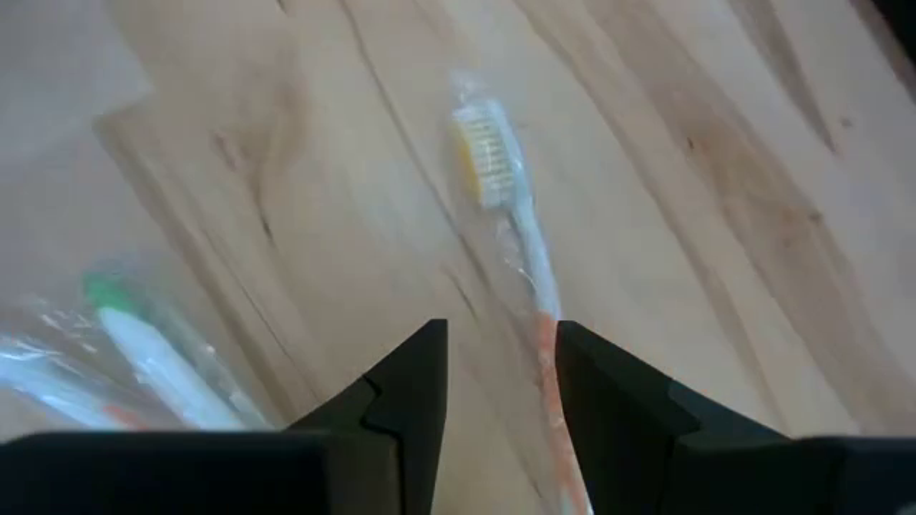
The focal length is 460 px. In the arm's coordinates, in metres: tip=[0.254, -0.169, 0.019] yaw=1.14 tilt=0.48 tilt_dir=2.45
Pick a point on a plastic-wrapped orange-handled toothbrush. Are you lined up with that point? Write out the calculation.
Plastic-wrapped orange-handled toothbrush: pixel (517, 245)
Where the gripper would land: (479, 330)
Gap right in the picture: about 0.011 m
Gap up in the picture: about 0.026 m
Picture right, in the arm's axes = (cos(yaw), sin(yaw)) = (cos(1.14), sin(1.14)) = (0.418, 0.909)
Picture up, in the arm's axes = (-sin(yaw), cos(yaw)) = (-0.909, 0.418)
Move = gap right * picture right + gap up * picture up = 0.011 * (0.418, 0.909) + 0.026 * (-0.909, 0.418) = (-0.019, 0.021) m
New position = tip + move = (0.254, -0.169) + (-0.019, 0.021) = (0.235, -0.148) m
Length of the move = sqrt((-0.019)^2 + 0.021^2) = 0.028 m
Lined up (within 0.02 m)? 0.028 >= 0.02, so no
